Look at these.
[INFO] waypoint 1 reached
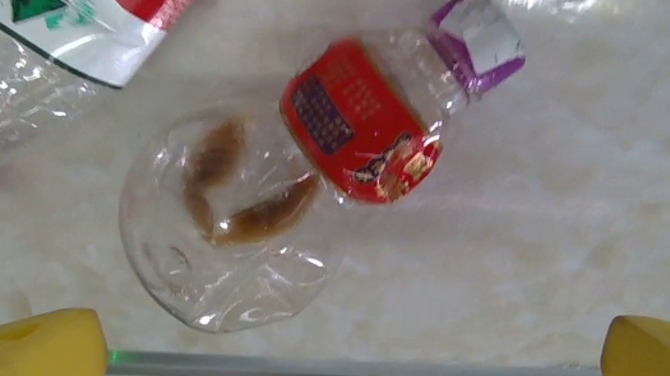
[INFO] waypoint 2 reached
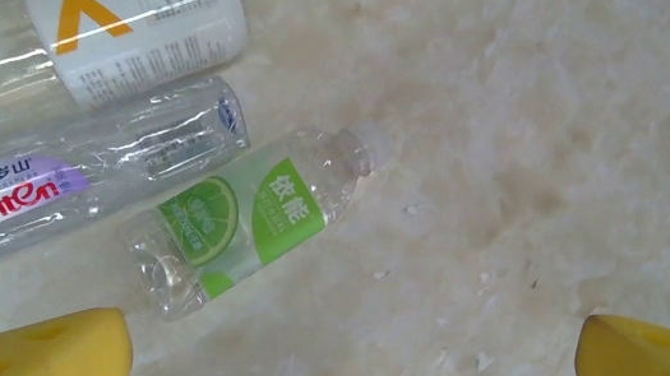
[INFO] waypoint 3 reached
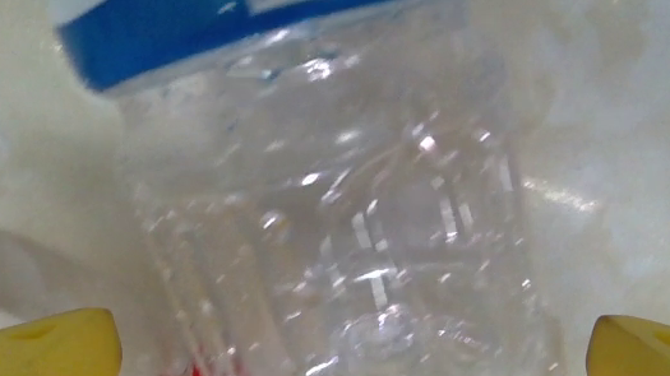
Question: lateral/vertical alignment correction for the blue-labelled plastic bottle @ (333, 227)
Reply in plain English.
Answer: 0.5 cm left and 0.3 cm up.

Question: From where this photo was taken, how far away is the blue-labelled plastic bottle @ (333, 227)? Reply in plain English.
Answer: Somewhere near 12.1 cm.

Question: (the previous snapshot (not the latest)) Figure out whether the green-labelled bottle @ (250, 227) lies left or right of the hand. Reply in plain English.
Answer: Pretty sure it's left.

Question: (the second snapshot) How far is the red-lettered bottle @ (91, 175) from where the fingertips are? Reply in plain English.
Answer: Estimated at 19.8 cm.

